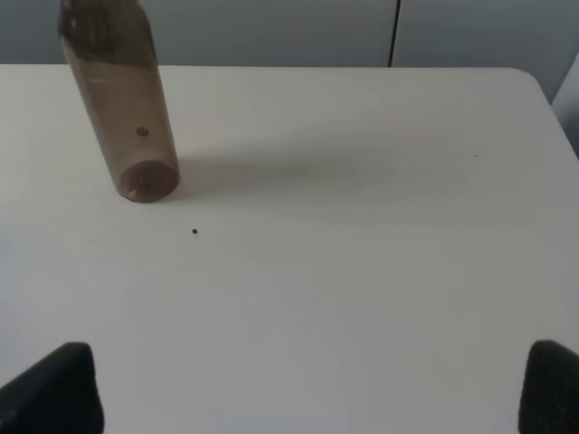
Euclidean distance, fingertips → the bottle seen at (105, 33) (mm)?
339 mm.
